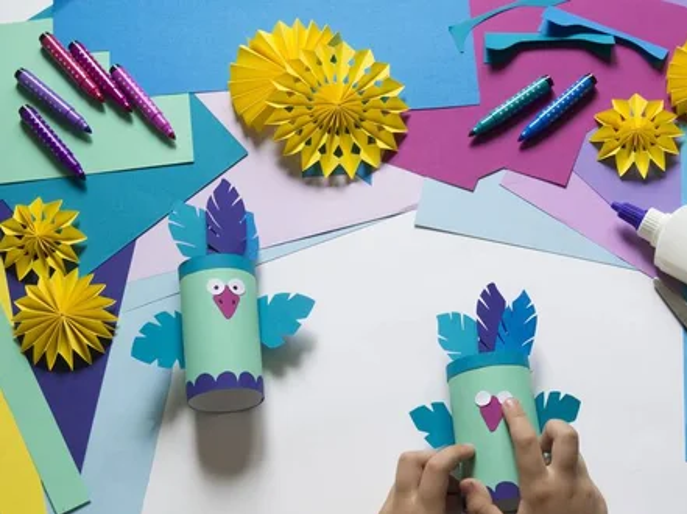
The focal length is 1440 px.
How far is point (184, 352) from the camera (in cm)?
90.0
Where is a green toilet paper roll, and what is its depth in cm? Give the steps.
Pixel: (488, 416)
Opposite edges: (486, 354), (503, 511)
Size in the image = √((503 - 486)² + (511 - 354)²) = 158 px
Actual size ≈ 9.5 cm
Distance = focal length × actual size / size in the image = 1440 × 9.5 / 158 = 86.6 cm
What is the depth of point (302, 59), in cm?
96.6
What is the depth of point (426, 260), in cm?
95.1
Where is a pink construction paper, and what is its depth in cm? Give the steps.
Pixel: (282, 198)
Opposite edges: (139, 239), (422, 179)
Size in the image = √((422 - 139)² + (239 - 179)²) = 289 px
Actual size ≈ 19.4 cm
Distance = focal length × actual size / size in the image = 1440 × 19.4 / 289 = 96.7 cm
